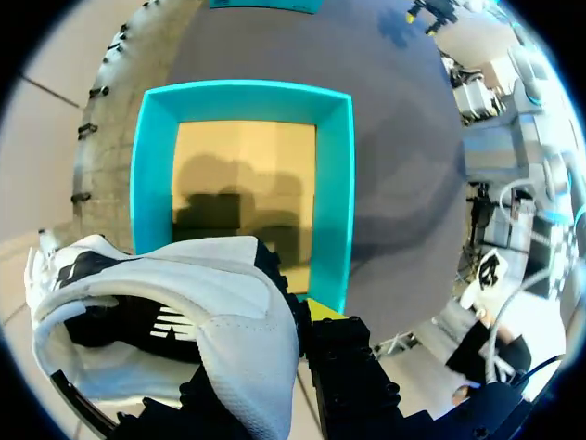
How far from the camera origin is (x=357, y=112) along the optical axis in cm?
39.3

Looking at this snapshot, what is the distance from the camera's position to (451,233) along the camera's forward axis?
1.736 feet

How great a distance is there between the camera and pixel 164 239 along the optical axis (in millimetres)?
293

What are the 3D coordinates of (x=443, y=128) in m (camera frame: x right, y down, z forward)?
(0.522, -0.320, 0.474)

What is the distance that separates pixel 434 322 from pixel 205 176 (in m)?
1.632

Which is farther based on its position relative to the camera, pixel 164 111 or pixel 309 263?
pixel 309 263

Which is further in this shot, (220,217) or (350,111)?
(220,217)

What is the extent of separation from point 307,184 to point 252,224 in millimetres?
131

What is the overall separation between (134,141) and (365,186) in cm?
44.2

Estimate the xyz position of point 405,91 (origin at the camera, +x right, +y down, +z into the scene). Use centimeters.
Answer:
(33.7, -38.6, 42.1)

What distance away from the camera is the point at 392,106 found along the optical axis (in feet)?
1.361

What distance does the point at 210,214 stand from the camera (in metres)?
0.343

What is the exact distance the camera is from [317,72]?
359 millimetres

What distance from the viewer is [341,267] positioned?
0.277 meters

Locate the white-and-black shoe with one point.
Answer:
(180, 308)

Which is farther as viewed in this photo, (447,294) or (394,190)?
(447,294)

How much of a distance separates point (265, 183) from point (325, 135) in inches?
5.62

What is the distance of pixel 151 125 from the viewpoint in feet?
0.675
